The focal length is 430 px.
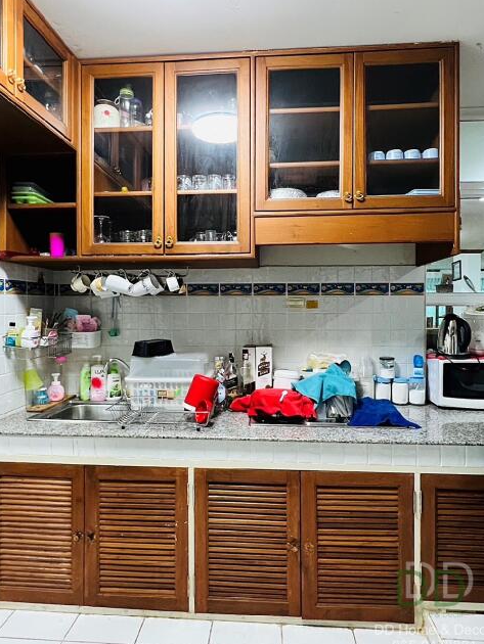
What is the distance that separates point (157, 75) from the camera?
1.88 meters

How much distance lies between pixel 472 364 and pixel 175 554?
1602mm

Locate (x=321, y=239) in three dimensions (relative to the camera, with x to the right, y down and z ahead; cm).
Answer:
(35, -36, 186)

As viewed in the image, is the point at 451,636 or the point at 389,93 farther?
the point at 389,93

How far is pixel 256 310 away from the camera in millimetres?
2347

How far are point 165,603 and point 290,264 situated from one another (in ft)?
5.47

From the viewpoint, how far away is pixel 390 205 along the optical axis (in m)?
1.83

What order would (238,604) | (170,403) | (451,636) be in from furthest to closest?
(170,403), (238,604), (451,636)

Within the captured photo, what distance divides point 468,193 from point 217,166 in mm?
1421

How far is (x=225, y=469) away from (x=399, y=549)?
747mm

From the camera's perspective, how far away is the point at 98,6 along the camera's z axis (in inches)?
61.4

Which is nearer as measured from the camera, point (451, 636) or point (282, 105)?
point (451, 636)

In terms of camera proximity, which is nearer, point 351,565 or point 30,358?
point 351,565

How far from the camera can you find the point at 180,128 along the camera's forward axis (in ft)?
6.27

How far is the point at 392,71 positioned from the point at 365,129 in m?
0.28

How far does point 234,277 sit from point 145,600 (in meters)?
1.54

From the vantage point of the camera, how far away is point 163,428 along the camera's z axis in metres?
1.83

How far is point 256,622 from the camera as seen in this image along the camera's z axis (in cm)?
174

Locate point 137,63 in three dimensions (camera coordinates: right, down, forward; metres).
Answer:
(-0.47, -1.16, 1.89)

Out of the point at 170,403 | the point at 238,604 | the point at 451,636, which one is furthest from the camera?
the point at 170,403

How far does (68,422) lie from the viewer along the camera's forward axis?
1.98m

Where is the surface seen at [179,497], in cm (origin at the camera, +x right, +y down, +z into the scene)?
(-25, 72, 176)

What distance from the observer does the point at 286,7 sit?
61.3 inches
